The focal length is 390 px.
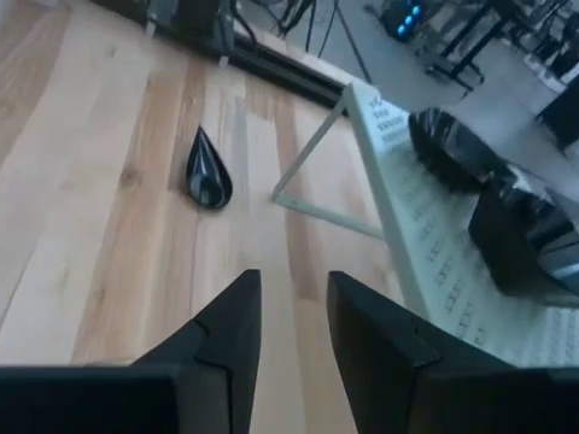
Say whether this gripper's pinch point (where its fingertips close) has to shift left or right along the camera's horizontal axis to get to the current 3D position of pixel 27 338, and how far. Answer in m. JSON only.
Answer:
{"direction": "left", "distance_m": 0.166}

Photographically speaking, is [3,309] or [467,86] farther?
[467,86]

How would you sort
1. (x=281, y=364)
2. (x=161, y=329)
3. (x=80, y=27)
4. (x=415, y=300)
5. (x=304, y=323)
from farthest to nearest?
(x=80, y=27) → (x=304, y=323) → (x=281, y=364) → (x=161, y=329) → (x=415, y=300)

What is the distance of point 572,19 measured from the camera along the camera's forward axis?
173.41 inches

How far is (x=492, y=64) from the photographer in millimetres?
4868

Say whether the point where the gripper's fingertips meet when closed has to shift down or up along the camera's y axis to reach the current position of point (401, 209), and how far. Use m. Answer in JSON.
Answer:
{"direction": "up", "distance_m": 0.024}

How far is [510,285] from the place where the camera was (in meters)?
0.252

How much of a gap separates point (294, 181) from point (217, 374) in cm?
43.9

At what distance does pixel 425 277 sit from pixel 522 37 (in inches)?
213.40

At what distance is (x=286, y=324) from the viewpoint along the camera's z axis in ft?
1.135

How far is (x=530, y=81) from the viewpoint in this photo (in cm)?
471.9

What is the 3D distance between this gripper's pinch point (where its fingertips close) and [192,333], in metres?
0.046

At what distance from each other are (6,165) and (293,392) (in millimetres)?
290

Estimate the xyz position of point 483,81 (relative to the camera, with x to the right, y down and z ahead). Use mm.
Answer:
(2360, -1662, 4987)

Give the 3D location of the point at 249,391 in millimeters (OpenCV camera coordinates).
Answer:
(-8, 36, 80)

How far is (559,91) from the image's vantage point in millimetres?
4633

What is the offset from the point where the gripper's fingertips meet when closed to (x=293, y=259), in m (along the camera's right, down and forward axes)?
(0.002, 0.024, 0.291)

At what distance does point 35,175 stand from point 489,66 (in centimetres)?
558.0

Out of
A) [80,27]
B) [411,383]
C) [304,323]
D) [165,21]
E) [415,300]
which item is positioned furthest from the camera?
[165,21]

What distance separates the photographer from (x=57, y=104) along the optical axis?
1.176ft

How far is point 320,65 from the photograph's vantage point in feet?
2.478

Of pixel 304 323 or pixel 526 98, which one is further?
pixel 526 98

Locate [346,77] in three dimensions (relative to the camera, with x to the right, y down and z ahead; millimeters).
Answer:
(110, -272, 779)

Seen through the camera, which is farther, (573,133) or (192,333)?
(573,133)

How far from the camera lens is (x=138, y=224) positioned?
0.326 m

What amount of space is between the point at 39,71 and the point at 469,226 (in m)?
0.415

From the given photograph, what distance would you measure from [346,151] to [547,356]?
0.415 m
